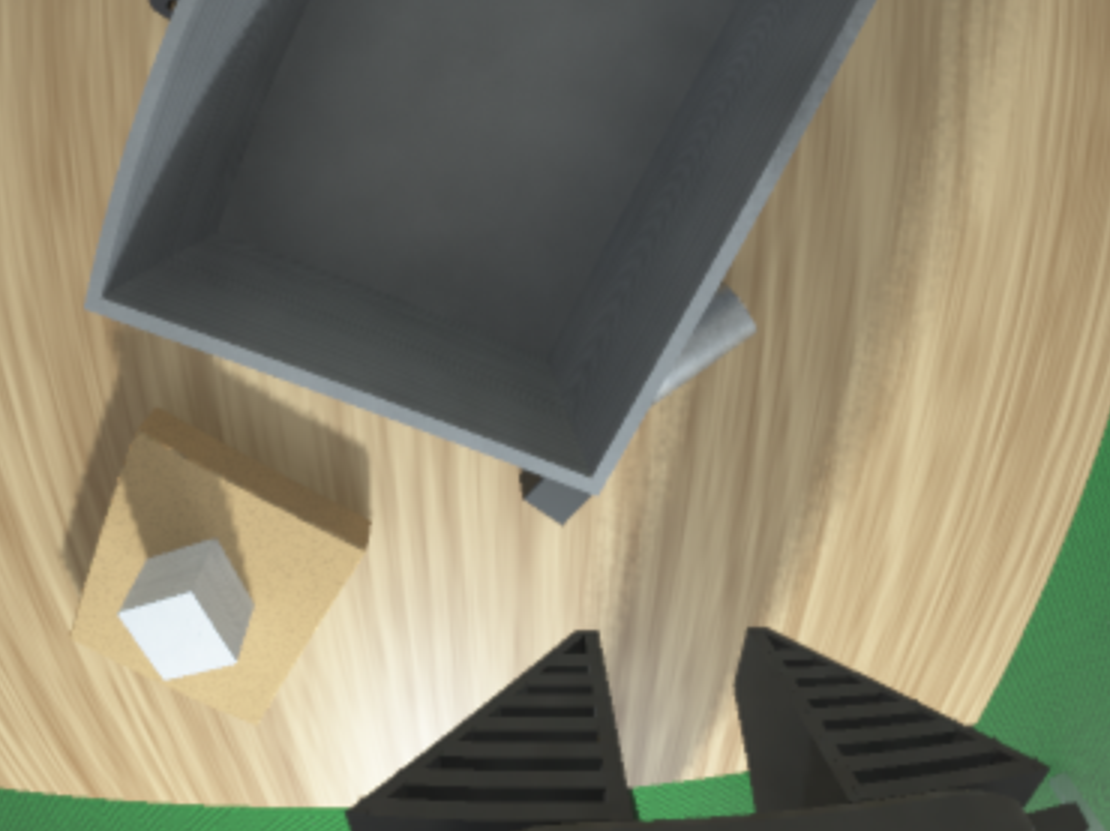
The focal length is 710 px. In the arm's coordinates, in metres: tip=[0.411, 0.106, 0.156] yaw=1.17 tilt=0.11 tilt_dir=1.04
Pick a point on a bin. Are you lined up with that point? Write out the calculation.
Bin: at (502, 91)
Going straight down, the gripper lands at: (572, 408)
Gap right in the image ≈ -0.022 m
Gap up in the image ≈ 0.098 m
Image right, in the arm's axes = (cos(yaw), sin(yaw)) = (cos(1.17), sin(1.17)) = (0.390, 0.921)
Image up, in the arm's axes = (-sin(yaw), cos(yaw)) = (-0.921, 0.390)
Move = gap right · image right + gap up · image up = -0.022 · (0.390, 0.921) + 0.098 · (-0.921, 0.390) = (-0.099, 0.018) m
Goal = tip + move = (0.411, 0.106) + (-0.099, 0.018) = (0.312, 0.124) m
Distance to move = √((-0.099)² + 0.018²) = 0.101 m
Lined up (within 0.02 m)? 0.101 ≥ 0.02, so no
